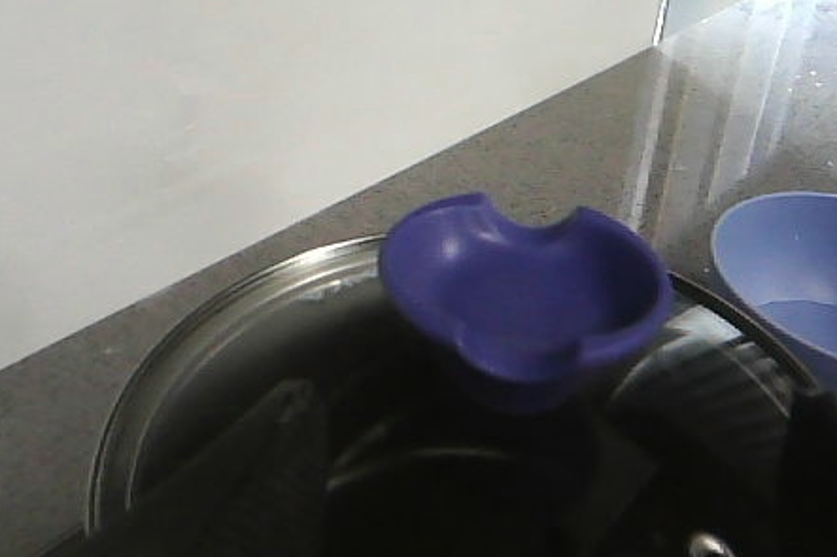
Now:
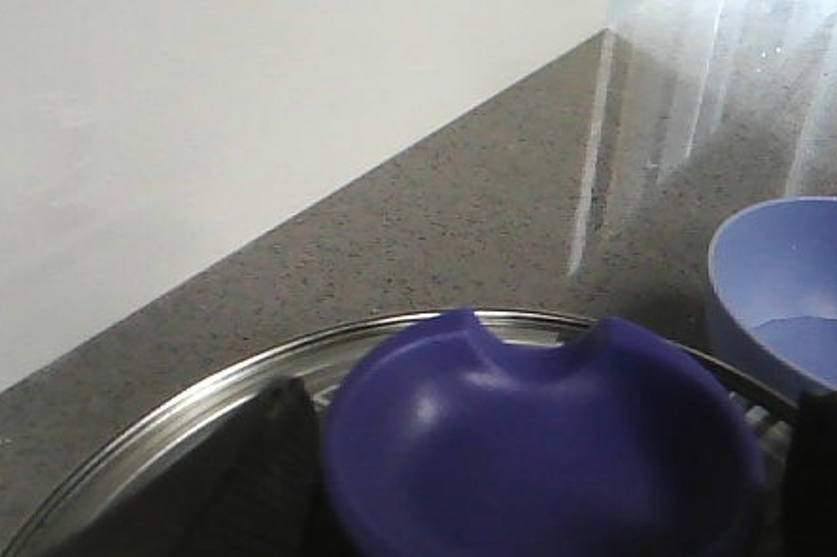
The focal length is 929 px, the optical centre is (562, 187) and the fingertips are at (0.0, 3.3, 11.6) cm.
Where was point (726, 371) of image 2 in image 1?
[698, 290]
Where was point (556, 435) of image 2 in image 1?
[537, 277]
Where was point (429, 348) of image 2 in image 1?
[454, 213]
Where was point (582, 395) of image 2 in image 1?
[558, 256]
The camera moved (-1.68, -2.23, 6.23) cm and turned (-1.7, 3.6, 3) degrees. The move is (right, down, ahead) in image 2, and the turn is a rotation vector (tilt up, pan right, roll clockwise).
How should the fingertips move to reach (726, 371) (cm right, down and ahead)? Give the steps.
Match in image 1: (698, 290)
Lens distortion: small
Without the rotation = (698, 290) rotated by (1.7, -3.6, -3) degrees = (643, 256)
Disparity in y = 256 − 371 = -115 px
Pixels from centre = 256 − 187 = 69 px
Depth = (focal length × move down − pixels from centre × move ahead) / disparity = (929 × (-2.23) − 69 × 6.23) / (-115) = (-2071.67 − 429.87) / (-115) = -2501.54 / (-115) = 21.8 cm
Right of the camera = (x − centre x) × depth / focal length = (726 − 562) × 21.8 / 929 = 3.8 cm
Down from the camera = (y − centre y) × depth / focal length = (371 − 187) × 21.8 / 929 = 4.3 cm
Offset = (right, down, depth) − fingertips = (3.8, 4.3, 21.8) − (0.0, 3.3, 11.6) = (3.8, 1.0, 10.2) cm
Would closing now pinch that exact spot? no
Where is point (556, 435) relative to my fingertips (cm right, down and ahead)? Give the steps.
Match in image 1: (537, 277)
Lens distortion: small
Without the rotation = (537, 277) rotated by (1.7, -3.6, -3) degrees = (483, 252)
Disparity in y = 252 − 435 = -183 px
Pixels from centre = 252 − 187 = 65 px
Depth = (focal length × move down − pixels from centre × move ahead) / disparity = (929 × (-2.23) − 65 × 6.23) / (-183) = (-2071.67 − 404.95) / (-183) = -2476.62 / (-183) = 13.5 cm
Right of the camera = (x − centre x) × depth / focal length = (556 − 562) × 13.5 / 929 = -0.1 cm
Down from the camera = (y − centre y) × depth / focal length = (435 − 187) × 13.5 / 929 = 3.6 cm
Offset = (right, down, depth) − fingertips = (-0.1, 3.6, 13.5) − (0.0, 3.3, 11.6) = (-0.1, 0.3, 1.9) cm
Would closing now pinch that exact spot? no
